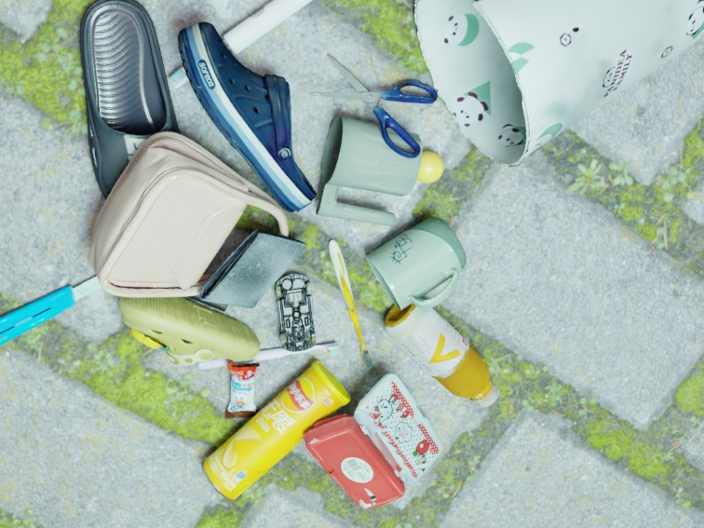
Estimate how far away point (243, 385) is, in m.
1.126
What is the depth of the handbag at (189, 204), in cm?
102.0
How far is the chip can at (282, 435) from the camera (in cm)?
114.8
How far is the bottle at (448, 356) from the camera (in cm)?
114.8
